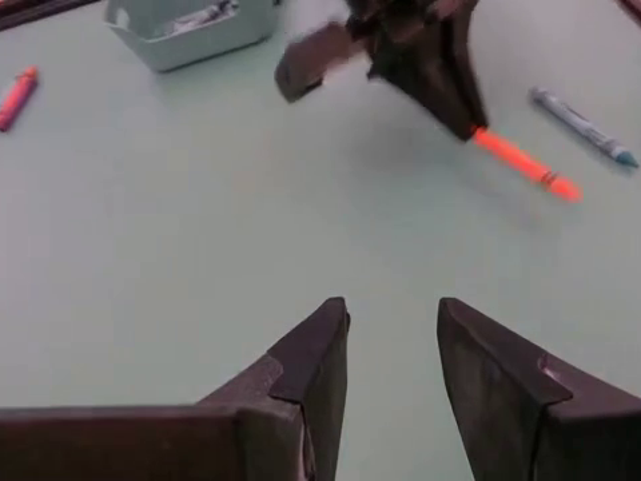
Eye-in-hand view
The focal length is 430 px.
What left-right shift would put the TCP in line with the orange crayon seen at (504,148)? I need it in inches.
right 3.6
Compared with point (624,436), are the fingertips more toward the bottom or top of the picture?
top
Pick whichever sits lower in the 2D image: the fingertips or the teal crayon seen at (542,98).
the fingertips
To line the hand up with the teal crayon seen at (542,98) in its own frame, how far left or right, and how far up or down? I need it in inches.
right 4.9, then up 1.9
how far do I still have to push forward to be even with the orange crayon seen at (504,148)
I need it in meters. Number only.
0.197
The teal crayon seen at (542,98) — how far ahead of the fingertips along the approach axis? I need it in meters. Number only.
0.230
